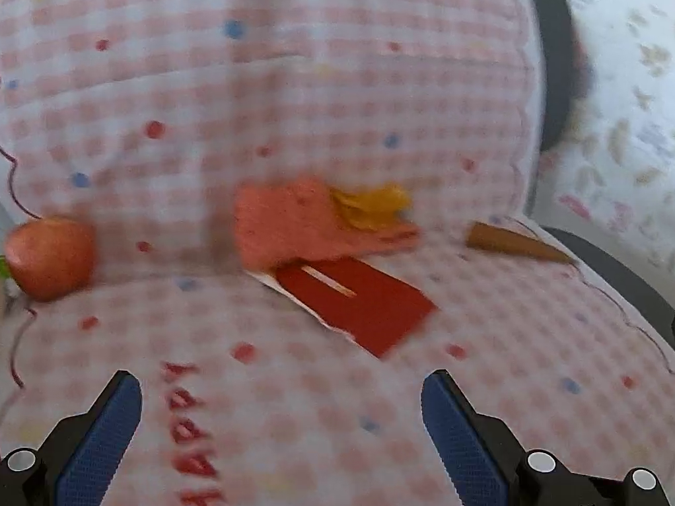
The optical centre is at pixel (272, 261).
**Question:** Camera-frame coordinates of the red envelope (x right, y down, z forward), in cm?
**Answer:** (5.9, 2.7, 29.9)

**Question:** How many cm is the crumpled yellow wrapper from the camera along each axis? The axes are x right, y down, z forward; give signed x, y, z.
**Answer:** (8.8, -5.9, 37.4)

